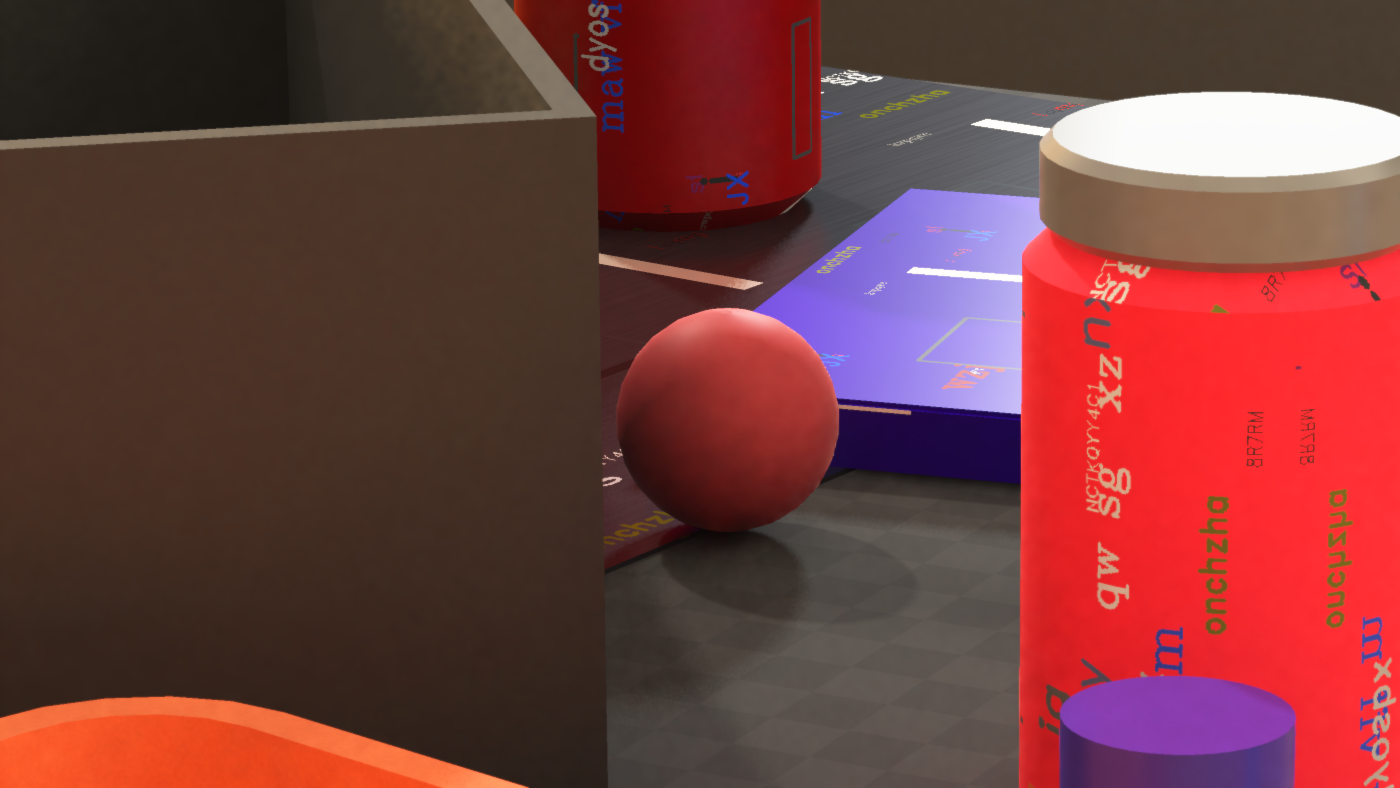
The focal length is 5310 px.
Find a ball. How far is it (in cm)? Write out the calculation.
Location: (727, 420)
Opposite edges: (700, 312), (754, 527)
Apparent size = √((754 − 700)² + (527 − 312)²) = 222 px
True size ≈ 4.2 cm
Depth = focal length × true size ÷ apparent size = 5310 × 4.2 ÷ 222 = 100.5 cm
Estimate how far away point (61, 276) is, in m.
0.82
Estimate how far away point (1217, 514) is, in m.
0.81
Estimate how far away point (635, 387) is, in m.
1.01
